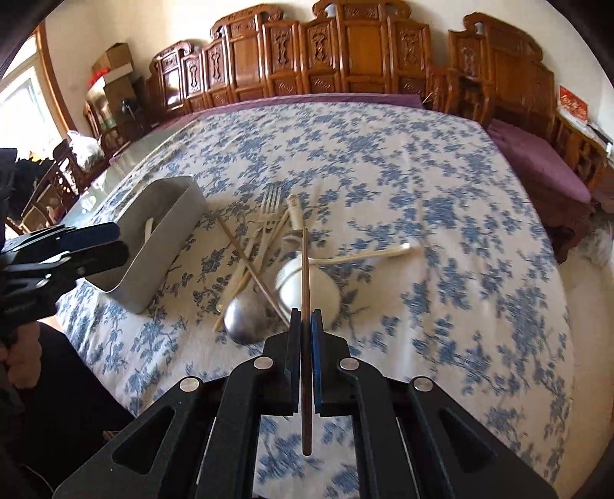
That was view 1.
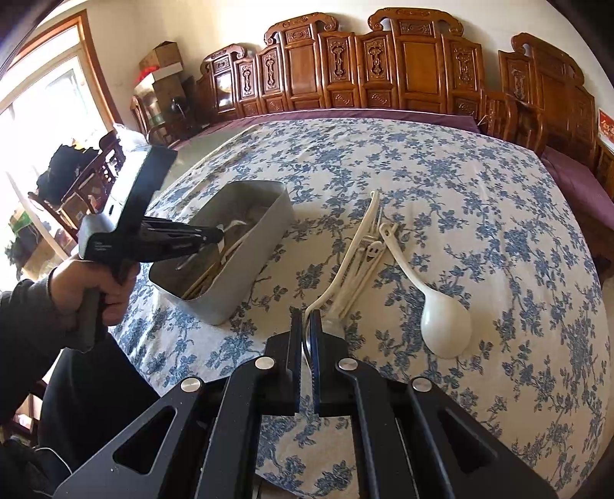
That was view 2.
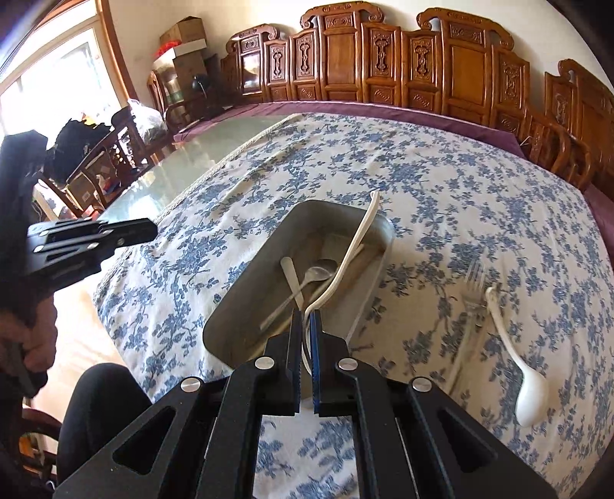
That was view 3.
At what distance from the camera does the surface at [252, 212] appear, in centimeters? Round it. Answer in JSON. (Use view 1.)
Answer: {"estimate_cm": 31}
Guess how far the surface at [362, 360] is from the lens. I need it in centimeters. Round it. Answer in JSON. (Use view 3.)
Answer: {"estimate_cm": 21}
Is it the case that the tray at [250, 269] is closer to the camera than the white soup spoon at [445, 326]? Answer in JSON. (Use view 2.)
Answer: {"estimate": false}
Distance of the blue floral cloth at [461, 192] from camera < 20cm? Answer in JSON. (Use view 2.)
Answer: {"estimate": false}
